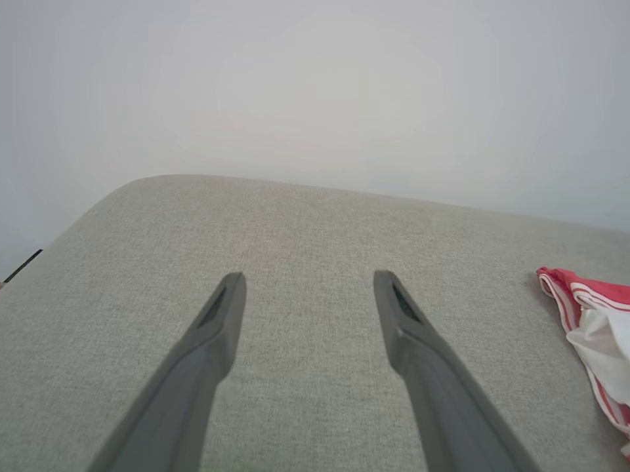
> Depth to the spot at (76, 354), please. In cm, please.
22.1 cm.
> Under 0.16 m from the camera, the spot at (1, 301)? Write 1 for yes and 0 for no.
0
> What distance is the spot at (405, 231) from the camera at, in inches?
13.9 in.
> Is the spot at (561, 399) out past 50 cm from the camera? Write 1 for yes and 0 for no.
0
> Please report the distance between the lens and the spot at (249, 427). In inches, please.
7.7 in.
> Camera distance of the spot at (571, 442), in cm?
20.0 cm.
